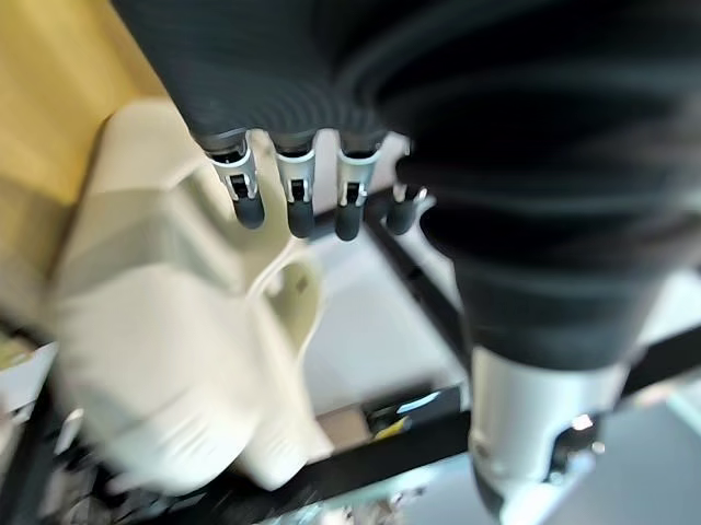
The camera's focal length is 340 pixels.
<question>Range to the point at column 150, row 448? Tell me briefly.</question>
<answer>The estimated depth of the point at column 150, row 448 from the camera is 0.150 metres.</answer>
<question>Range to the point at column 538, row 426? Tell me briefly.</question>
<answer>The estimated depth of the point at column 538, row 426 from the camera is 0.077 metres.</answer>
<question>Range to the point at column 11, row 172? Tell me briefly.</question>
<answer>The estimated depth of the point at column 11, row 172 from the camera is 0.146 metres.</answer>
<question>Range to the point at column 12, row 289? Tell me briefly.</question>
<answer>The estimated depth of the point at column 12, row 289 from the camera is 0.149 metres.</answer>
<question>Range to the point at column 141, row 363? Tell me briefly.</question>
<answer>The estimated depth of the point at column 141, row 363 from the camera is 0.151 metres.</answer>
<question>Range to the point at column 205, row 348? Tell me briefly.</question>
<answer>The estimated depth of the point at column 205, row 348 from the camera is 0.170 metres.</answer>
